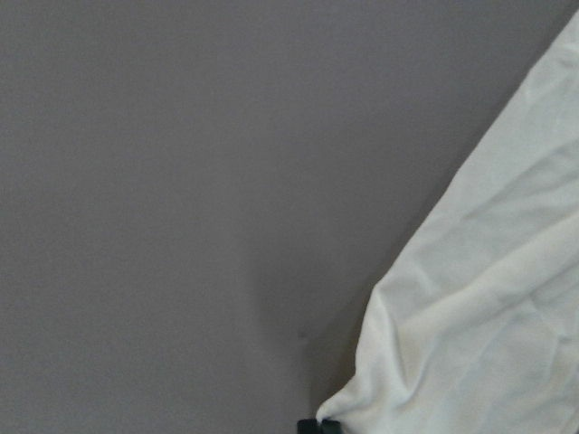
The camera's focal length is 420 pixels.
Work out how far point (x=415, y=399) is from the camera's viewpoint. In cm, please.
15.8 cm.
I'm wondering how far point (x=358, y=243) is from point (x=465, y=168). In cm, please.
5.5 cm.
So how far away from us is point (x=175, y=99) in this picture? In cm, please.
15.9 cm.
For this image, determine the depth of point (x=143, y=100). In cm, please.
15.7 cm.
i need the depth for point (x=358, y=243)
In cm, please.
16.6 cm.
